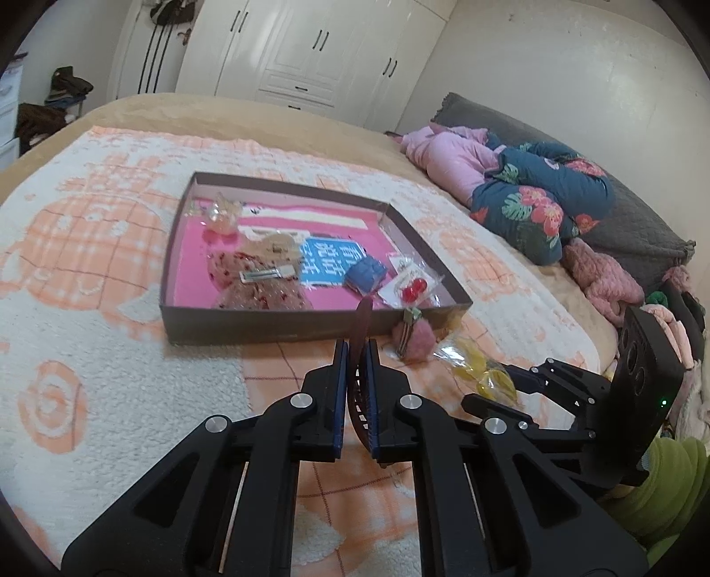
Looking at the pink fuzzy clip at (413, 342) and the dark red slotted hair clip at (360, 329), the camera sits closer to the dark red slotted hair clip.
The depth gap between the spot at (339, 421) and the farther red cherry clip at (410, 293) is 20.6 centimeters.
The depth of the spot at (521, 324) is 36.2 centimeters.
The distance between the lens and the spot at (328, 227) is 36.2 centimeters.
